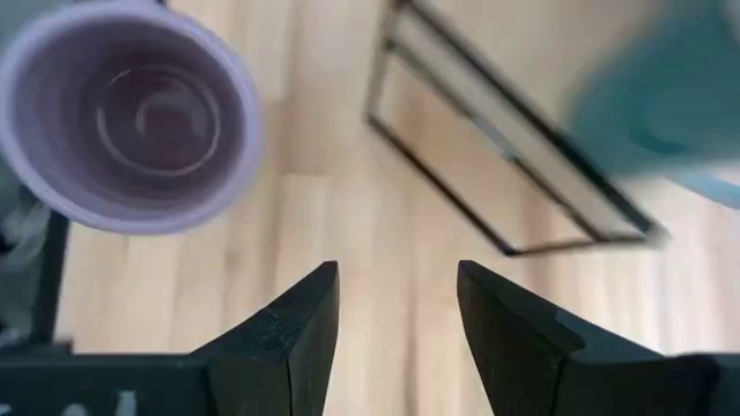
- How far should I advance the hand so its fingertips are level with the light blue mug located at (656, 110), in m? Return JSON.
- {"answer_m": 0.091}
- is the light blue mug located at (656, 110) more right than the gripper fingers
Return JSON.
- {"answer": true}
